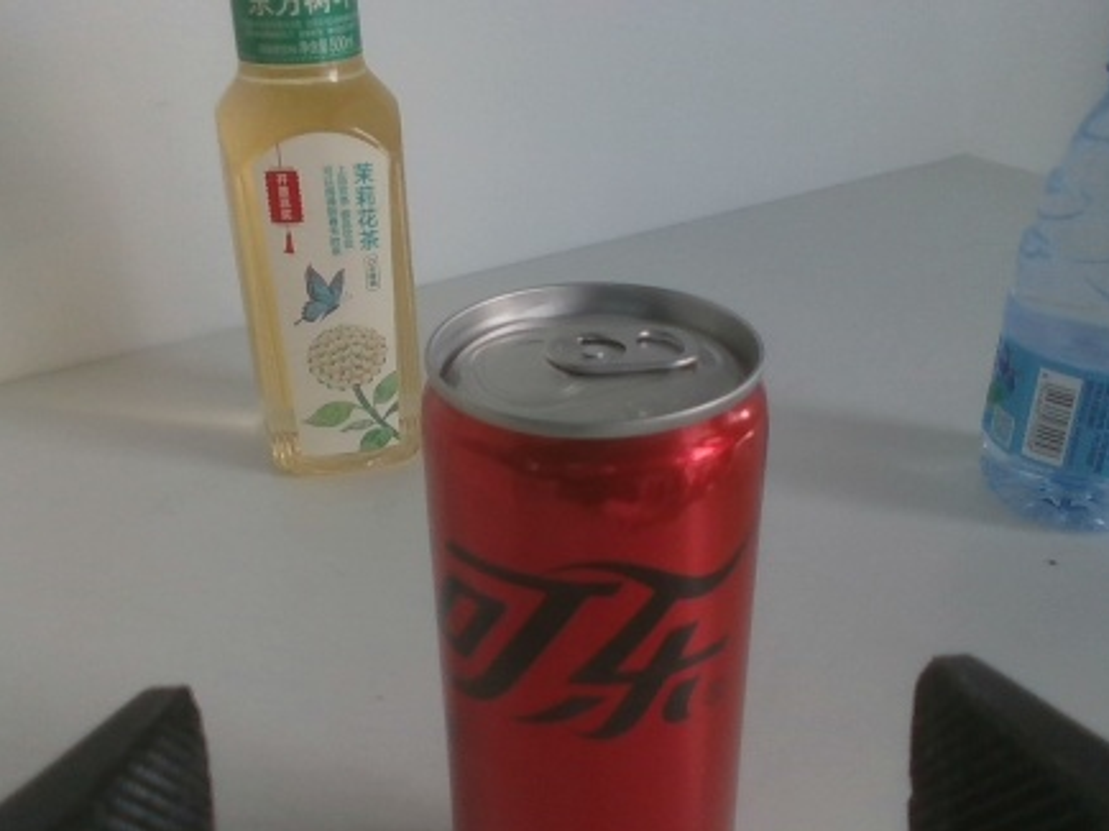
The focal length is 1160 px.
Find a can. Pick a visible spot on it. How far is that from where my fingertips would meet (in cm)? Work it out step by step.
Where the fingertips would meet: at (566, 761), depth ≈ 11.9 cm
Can: at (596, 602), depth ≈ 17.4 cm
Forward = object depth - fingertip depth = 17.4 - 11.9 = 5.5 cm
Right of the fingertips ≈ 0.6 cm
Down from the fingertips ≈ -1.0 cm
Distance = √(forward² + right² + down²) = √(5.5² + 0.6² + (-1.0)²) = 5.6 cm
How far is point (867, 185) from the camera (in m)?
0.76
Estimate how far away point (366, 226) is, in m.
0.40
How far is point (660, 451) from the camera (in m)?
0.17
